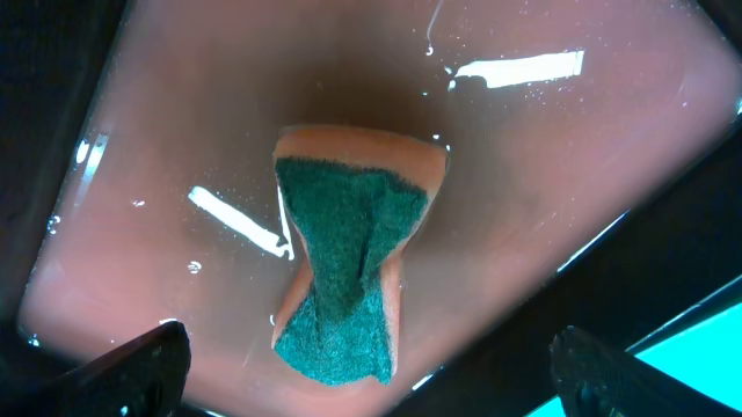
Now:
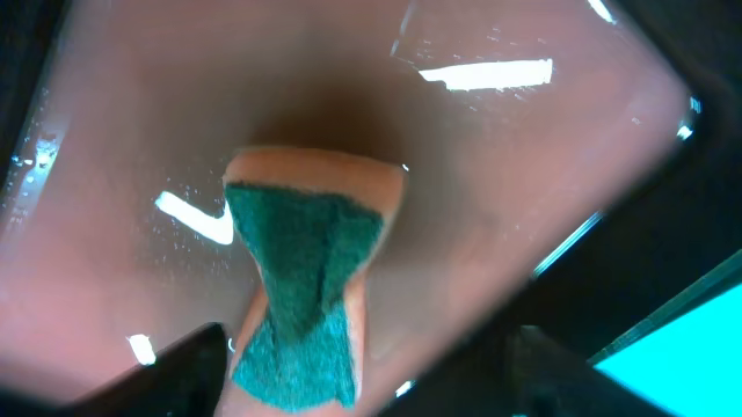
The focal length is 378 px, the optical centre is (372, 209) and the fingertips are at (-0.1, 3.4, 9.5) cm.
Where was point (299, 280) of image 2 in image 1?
[344, 253]
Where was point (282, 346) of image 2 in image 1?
[324, 319]
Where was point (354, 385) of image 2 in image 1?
[390, 361]
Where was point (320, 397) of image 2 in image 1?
[358, 372]
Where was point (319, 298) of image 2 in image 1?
[360, 273]
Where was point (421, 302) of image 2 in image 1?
[455, 286]
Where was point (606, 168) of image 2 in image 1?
[652, 153]
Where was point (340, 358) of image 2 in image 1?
[377, 334]
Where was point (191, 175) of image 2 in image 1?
[232, 162]
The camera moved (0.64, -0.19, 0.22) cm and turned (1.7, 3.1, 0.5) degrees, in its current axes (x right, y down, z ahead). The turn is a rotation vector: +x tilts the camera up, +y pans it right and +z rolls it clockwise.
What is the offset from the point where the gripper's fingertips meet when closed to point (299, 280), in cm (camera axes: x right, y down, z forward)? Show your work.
Same point in image 1: (344, 253)
Lens distortion: small
With the camera's turn undone = (344, 253) rotated by (-1.7, -3.1, -0.5) degrees = (324, 265)
Parallax in x = 324 - 299 = 25 px
Pixels from centre = 324 - 372 = -48 px
Depth = (focal length * move right - pixels from centre * move ahead) / parallax = (378 * 0.64 - (-48) * 0.22) / 25 = (241.92 - (-10.56)) / 25 = 252.48 / 25 = 10.1 cm
Right of the camera = (x - centre x) * depth / focal length = (299 - 372) * 10.1 / 378 = -2.0 cm
Down from the camera = (y - centre y) * depth / focal length = (280 - 209) * 10.1 / 378 = 1.9 cm
From the fingertips = (right, down, depth) - fingertips = (-2.0, 1.9, 10.1) - (-0.1, 3.4, 9.5) = (-1.9, -1.5, 0.6) cm
If I closed now, would that point be between the fingertips? maybe
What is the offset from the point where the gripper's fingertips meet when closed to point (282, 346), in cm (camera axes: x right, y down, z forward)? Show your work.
Same point in image 1: (324, 319)
Lens distortion: small
With the camera's turn undone = (324, 319) rotated by (-1.7, -3.1, -0.5) degrees = (304, 333)
Parallax in x = 304 - 282 = 22 px
Pixels from centre = 304 - 372 = -68 px
Depth = (focal length * move right - pixels from centre * move ahead) / parallax = (378 * 0.64 - (-68) * 0.22) / 22 = (241.92 - (-14.96)) / 22 = 256.88 / 22 = 11.7 cm
Right of the camera = (x - centre x) * depth / focal length = (282 - 372) * 11.7 / 378 = -2.8 cm
Down from the camera = (y - centre y) * depth / focal length = (346 - 209) * 11.7 / 378 = 4.2 cm
From the fingertips = (right, down, depth) - fingertips = (-2.8, 4.2, 11.7) - (-0.1, 3.4, 9.5) = (-2.7, 0.8, 2.2) cm
If I closed now, would that point be between the fingertips? no
